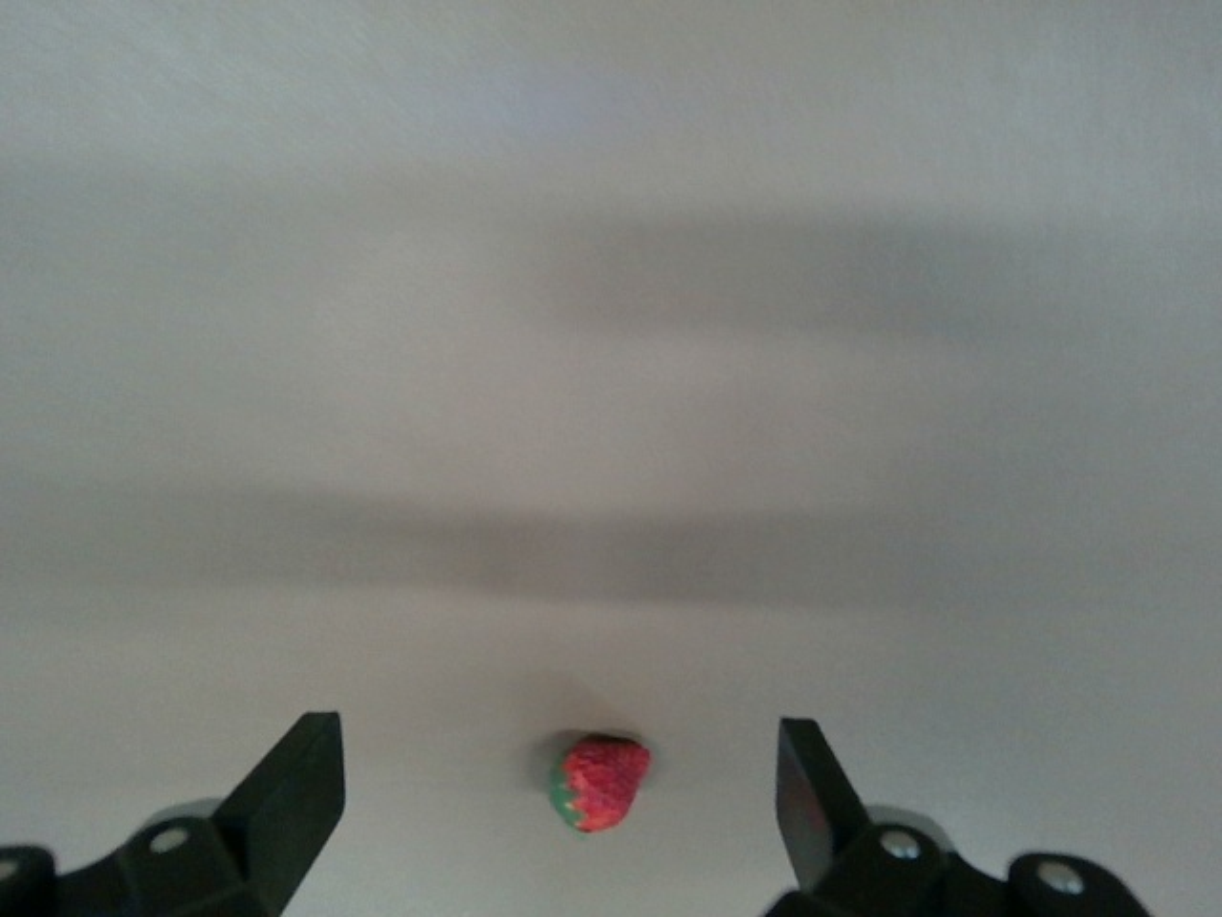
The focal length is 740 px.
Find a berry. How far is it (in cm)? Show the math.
Position in the image: (602, 780)
Edge pixels: (572, 828), (618, 736)
Apparent span = sqrt((618 - 572)^2 + (828 - 736)^2) = 103 px
Actual span: about 3.6 cm
Depth = focal length * actual span / apparent span = 740 * 3.6 / 103 = 25.9 cm
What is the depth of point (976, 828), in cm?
31.0
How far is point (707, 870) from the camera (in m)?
0.313
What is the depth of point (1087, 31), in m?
0.196
